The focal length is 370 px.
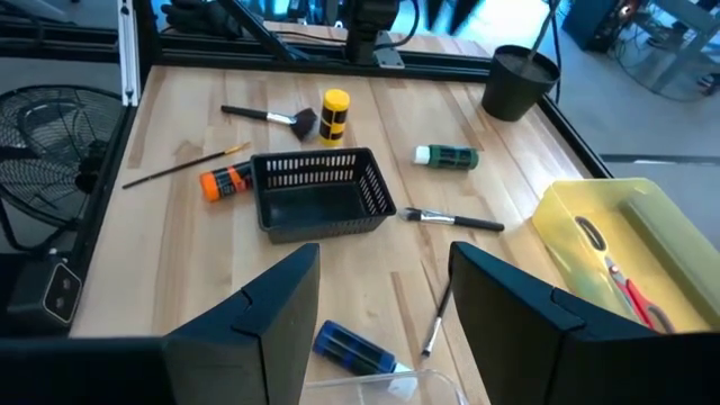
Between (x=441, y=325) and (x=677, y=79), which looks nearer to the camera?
(x=441, y=325)

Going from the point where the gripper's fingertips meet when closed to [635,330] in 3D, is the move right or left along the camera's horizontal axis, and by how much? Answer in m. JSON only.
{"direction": "right", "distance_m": 0.036}

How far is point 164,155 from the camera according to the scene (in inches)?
19.02

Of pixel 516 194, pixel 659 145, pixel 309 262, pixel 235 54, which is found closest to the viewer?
pixel 309 262

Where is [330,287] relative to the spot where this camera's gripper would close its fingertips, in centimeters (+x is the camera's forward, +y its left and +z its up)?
(29.7, 4.2, -7.6)

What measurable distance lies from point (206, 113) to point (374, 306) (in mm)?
379

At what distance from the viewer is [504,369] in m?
0.082

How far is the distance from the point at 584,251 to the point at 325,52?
54.1cm

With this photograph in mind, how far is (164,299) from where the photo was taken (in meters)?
0.365

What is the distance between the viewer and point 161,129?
51.2 cm

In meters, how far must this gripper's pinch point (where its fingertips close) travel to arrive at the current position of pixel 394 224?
0.371

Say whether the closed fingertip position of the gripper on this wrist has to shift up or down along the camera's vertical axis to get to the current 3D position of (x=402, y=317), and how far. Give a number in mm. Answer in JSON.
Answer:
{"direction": "down", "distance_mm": 108}

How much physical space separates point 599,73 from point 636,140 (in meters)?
0.850

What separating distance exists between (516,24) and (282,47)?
3162 mm

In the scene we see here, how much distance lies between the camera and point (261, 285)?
7.7 cm

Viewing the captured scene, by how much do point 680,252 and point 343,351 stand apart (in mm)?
487

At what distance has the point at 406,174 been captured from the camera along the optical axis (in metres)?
0.542

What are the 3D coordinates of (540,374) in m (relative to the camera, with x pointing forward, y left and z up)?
(0.069, -0.034, -0.033)

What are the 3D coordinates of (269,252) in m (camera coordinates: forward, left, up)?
(0.419, 0.101, -0.058)

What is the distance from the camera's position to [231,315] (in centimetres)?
6.4

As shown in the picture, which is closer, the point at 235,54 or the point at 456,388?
the point at 456,388

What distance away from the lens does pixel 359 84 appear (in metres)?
0.672

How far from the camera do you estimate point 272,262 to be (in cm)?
41.3

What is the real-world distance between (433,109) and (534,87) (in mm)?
171

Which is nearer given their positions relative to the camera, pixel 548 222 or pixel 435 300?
pixel 435 300

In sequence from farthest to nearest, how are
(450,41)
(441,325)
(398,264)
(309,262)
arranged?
1. (450,41)
2. (398,264)
3. (441,325)
4. (309,262)

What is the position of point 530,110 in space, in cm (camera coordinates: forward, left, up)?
(72.1, -34.0, 17.9)
